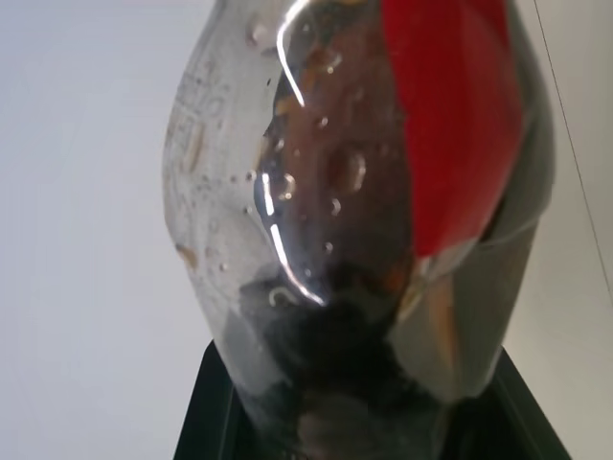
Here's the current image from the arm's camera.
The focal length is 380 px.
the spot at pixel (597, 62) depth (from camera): 0.202 m.
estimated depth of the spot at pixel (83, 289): 0.382 m.
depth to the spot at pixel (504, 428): 0.064 m.
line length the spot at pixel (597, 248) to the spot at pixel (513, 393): 0.196 m.
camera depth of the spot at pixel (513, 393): 0.067 m.
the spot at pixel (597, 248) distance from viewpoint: 0.214 m.
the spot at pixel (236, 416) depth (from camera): 0.062 m.
